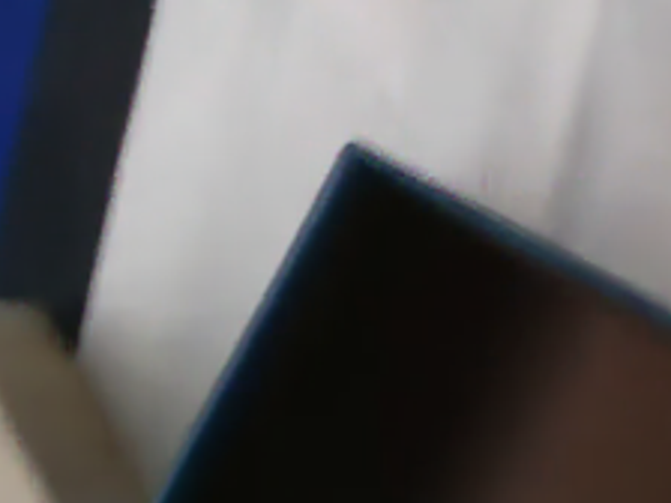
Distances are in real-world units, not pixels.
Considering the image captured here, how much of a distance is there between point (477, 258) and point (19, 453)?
111mm

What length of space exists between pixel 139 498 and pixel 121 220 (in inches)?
2.64

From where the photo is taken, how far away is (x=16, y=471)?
0.28 metres

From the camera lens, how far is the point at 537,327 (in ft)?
1.05

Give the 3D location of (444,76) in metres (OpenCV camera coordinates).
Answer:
(0.026, -0.042, 0.331)

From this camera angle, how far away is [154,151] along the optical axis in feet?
1.12

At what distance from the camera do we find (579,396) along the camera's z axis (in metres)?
0.32

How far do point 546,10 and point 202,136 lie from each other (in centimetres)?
8.8

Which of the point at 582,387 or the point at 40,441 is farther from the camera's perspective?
the point at 582,387

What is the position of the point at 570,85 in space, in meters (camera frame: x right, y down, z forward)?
(0.056, -0.040, 0.325)

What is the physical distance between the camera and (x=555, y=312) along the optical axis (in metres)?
0.32

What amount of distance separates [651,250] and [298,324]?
8.7cm

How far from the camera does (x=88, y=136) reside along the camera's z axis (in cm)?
34.5

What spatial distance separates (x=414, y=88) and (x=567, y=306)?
0.06 m

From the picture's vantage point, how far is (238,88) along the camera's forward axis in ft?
1.11

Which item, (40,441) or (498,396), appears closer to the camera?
(40,441)

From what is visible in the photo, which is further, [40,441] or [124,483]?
[124,483]

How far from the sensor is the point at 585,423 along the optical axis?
318 mm

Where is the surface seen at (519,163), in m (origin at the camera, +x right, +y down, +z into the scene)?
(0.044, -0.022, 0.326)

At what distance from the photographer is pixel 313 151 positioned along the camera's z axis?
0.34m

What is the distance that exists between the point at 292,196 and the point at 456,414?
6.6 centimetres
